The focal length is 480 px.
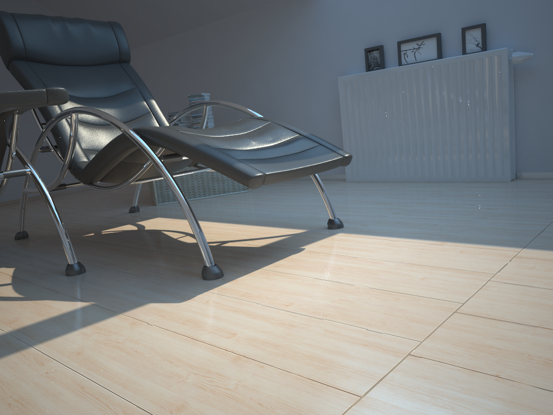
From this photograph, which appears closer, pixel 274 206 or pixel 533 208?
pixel 533 208

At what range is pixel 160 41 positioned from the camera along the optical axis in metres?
5.09

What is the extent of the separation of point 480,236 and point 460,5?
1.90 meters

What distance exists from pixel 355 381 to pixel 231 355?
0.99ft

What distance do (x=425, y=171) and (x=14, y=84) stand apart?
4026 mm

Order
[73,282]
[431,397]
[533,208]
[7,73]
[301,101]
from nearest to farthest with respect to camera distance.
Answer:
[431,397]
[73,282]
[533,208]
[301,101]
[7,73]

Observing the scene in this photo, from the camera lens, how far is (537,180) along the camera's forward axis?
291 cm

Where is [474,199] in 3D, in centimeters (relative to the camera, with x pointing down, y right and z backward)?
(-4, 105, -253)

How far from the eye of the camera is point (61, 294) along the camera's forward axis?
1.68 metres

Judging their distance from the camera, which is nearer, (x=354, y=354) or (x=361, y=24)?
(x=354, y=354)

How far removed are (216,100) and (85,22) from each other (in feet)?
3.23

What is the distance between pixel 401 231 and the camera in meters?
2.04

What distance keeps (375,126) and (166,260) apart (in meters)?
2.07

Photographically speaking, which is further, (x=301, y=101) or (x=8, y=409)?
(x=301, y=101)

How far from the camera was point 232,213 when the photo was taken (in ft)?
9.51

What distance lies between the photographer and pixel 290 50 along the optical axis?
4.00m

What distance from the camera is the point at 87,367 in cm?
111

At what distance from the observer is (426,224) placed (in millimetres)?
2108

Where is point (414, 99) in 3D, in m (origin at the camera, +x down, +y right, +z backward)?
(-0.73, 0.93, -3.24)

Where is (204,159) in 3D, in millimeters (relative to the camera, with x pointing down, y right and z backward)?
(-167, -250, -1672)

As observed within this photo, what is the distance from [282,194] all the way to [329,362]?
247 centimetres

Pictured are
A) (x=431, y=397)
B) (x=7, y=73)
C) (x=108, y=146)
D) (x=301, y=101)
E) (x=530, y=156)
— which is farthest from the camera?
(x=7, y=73)

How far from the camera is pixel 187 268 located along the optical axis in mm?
1832
